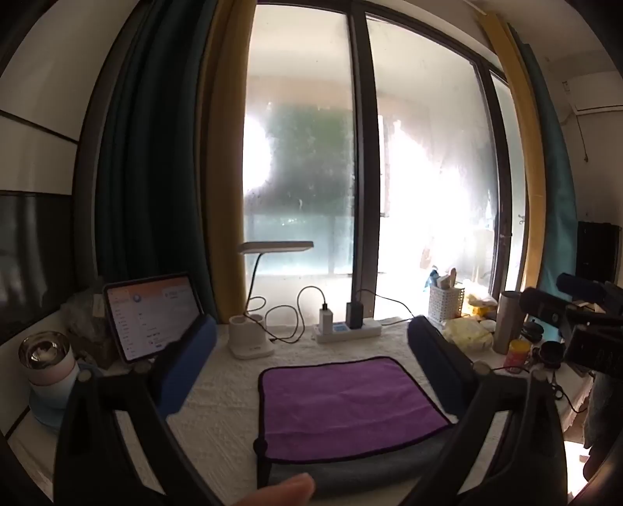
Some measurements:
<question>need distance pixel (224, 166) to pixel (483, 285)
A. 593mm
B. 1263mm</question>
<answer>B</answer>
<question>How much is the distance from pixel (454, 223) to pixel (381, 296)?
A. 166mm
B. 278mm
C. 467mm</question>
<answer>C</answer>
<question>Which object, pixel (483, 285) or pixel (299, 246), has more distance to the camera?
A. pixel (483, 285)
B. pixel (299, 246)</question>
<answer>A</answer>
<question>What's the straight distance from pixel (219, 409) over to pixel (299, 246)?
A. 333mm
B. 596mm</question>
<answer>A</answer>
